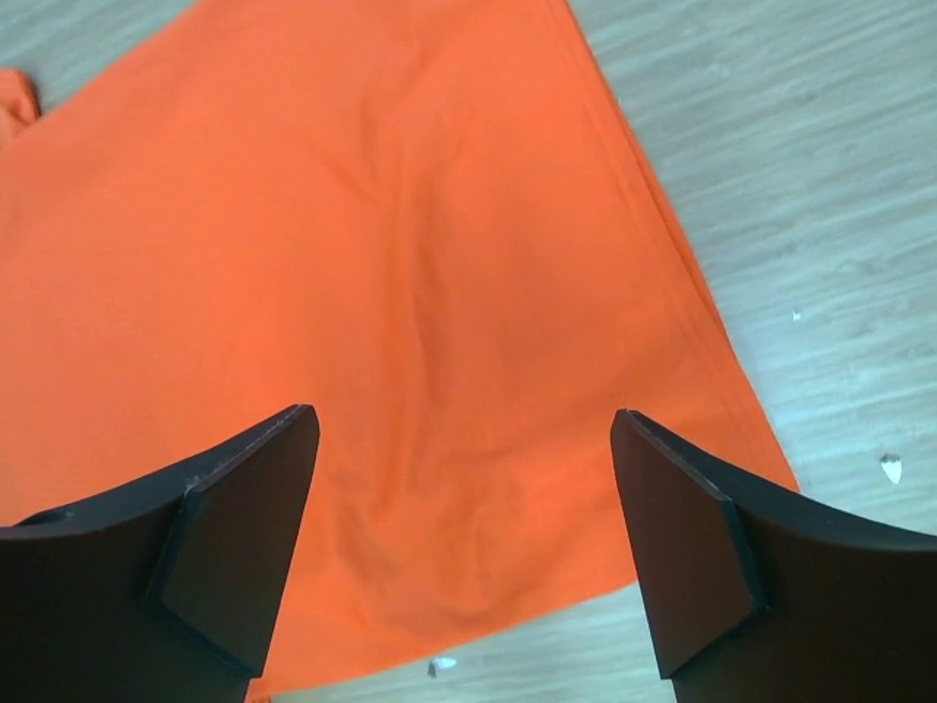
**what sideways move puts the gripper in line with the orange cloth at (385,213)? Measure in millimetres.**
50 mm to the left

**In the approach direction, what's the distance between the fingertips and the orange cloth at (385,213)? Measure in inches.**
8 in

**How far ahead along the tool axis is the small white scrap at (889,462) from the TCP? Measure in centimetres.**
6 cm

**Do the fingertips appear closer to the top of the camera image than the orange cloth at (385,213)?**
no

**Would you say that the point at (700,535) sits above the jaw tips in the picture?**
no

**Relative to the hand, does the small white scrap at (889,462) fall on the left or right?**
right

